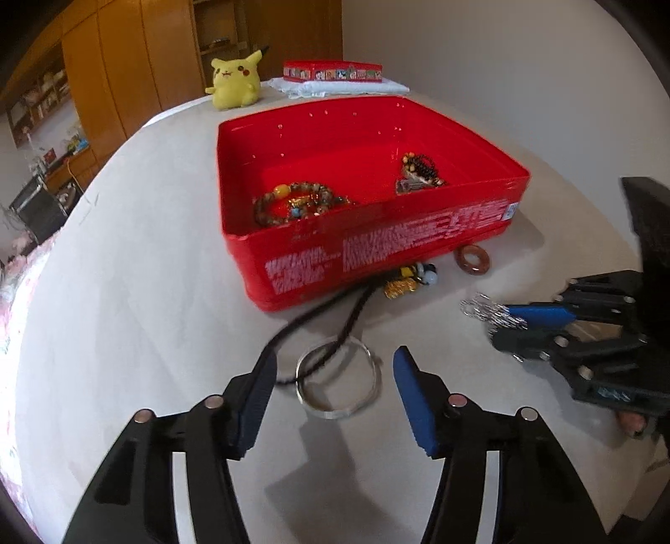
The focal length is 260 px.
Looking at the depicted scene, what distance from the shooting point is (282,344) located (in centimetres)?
15.1

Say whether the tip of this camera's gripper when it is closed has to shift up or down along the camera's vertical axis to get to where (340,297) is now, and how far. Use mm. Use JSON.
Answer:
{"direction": "up", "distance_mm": 27}

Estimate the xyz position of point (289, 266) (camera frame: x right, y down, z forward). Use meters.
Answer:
(-0.024, -0.010, 0.137)

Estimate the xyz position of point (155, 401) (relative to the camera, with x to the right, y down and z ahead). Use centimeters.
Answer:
(-11.5, 7.5, 12.4)

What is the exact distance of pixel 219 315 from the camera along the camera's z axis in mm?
162

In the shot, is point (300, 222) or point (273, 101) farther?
point (273, 101)

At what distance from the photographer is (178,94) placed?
123.9 centimetres

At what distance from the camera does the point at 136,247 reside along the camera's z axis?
0.679 ft

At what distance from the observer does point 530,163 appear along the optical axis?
12.82 inches

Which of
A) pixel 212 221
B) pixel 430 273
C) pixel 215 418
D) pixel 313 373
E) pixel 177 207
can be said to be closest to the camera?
pixel 215 418

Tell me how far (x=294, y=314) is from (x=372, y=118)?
290 mm

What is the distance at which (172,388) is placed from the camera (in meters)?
0.130

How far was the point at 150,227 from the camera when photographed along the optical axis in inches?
8.82

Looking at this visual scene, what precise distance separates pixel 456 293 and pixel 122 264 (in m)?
0.304

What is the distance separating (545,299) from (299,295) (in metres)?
0.198

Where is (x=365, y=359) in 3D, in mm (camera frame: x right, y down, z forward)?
(18, 43, 144)

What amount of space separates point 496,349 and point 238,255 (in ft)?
0.545

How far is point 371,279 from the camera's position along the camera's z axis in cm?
17.3

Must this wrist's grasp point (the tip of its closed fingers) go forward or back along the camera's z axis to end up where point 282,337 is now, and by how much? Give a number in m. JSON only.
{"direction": "forward", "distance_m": 0.020}

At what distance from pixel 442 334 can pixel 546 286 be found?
0.402 ft

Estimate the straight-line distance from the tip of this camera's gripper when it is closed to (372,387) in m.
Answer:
0.030

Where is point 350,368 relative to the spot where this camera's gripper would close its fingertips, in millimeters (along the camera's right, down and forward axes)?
(9, 13, 11)

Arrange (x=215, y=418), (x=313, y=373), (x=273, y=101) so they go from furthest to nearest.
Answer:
(x=273, y=101) → (x=313, y=373) → (x=215, y=418)

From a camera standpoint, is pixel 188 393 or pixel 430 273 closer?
pixel 188 393

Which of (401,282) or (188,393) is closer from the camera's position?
(188,393)

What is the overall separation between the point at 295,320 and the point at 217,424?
0.315ft

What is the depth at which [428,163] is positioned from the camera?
0.276 meters
